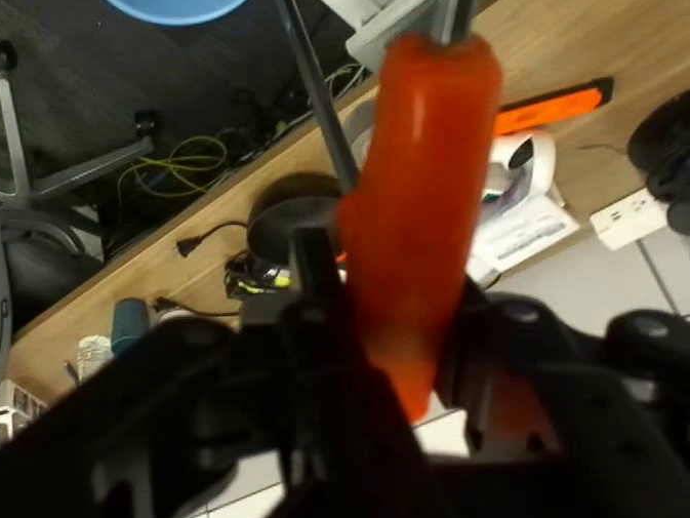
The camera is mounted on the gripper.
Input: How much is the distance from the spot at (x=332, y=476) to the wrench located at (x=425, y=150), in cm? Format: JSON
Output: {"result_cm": 6.1}
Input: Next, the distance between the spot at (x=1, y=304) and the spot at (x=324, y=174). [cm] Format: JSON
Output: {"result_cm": 67.6}
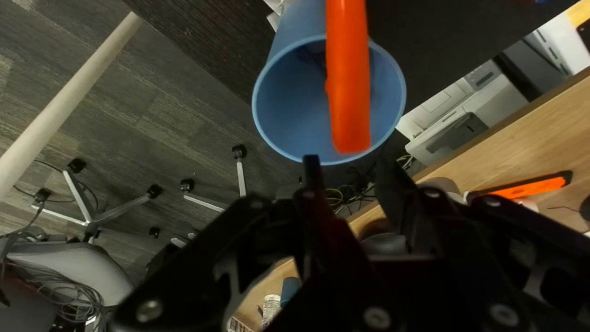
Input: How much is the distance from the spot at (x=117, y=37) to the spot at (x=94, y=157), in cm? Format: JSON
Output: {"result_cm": 107.7}
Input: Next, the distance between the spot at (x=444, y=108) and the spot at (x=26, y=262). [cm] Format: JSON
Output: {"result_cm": 187.5}
